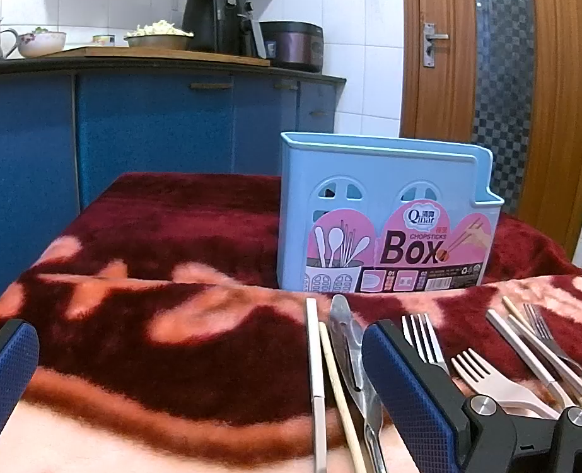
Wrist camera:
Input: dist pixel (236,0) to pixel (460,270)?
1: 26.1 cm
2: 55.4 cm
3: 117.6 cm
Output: 3
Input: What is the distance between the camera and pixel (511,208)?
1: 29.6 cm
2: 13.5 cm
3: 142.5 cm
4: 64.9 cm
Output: 3
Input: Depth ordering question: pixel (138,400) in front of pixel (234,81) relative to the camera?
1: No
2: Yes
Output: 2
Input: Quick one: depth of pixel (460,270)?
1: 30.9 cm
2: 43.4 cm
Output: 1
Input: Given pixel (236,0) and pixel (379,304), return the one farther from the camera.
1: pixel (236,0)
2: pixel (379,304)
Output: 1
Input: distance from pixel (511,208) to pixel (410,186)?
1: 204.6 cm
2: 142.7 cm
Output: 2
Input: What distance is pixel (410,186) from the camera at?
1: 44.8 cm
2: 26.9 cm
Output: 2
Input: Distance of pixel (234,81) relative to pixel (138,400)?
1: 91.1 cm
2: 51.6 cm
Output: 1
